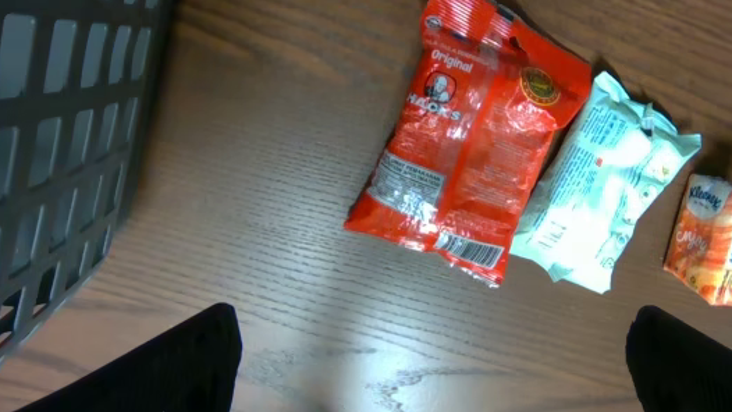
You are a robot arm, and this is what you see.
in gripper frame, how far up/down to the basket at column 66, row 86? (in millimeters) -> Up: 27 mm.
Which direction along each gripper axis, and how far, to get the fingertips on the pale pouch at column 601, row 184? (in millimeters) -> Right: 109 mm; down: 62 mm; forward: 182 mm.
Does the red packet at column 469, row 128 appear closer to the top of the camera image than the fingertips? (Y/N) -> Y.
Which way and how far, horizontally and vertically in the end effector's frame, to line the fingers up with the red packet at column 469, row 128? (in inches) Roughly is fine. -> Right: 1 in; down: 1 in.
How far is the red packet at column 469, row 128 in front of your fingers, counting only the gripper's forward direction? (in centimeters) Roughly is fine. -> ~18 cm.
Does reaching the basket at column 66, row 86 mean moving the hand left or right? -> Left.
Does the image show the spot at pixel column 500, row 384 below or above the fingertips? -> Below.
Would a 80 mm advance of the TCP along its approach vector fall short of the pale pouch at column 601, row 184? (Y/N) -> Y.
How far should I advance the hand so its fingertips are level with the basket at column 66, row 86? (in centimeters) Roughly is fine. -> ~9 cm.
